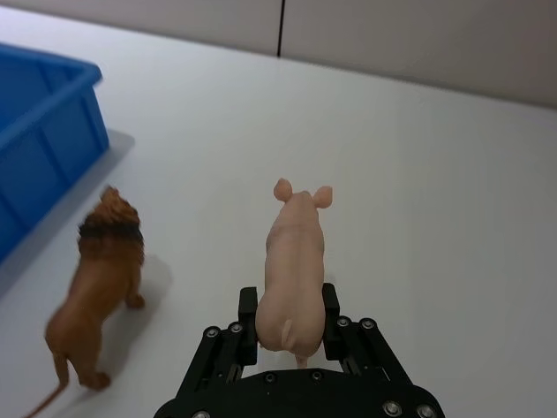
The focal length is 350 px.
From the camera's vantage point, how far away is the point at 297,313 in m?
0.147

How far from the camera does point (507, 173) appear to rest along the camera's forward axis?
330mm

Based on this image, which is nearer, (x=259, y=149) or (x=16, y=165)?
(x=16, y=165)

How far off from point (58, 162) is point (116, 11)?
12.88 inches

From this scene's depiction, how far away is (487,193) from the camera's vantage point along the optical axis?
309 mm

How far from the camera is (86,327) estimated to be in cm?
15.7

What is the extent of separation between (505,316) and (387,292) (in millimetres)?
78

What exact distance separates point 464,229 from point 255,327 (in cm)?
20.6

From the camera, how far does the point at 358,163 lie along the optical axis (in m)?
0.323

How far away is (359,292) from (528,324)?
0.360 ft

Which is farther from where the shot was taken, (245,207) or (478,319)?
(245,207)

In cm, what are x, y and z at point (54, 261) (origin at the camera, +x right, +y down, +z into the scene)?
(-14.9, 3.5, 22.9)

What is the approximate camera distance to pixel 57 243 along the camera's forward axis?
0.238m

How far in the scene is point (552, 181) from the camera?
327 millimetres

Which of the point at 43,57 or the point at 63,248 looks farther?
the point at 43,57

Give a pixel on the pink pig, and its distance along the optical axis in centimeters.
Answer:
(292, 262), 16.0 centimeters

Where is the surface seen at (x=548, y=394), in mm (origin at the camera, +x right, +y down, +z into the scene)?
(152, 105, 195)

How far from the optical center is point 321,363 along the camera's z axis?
0.649ft
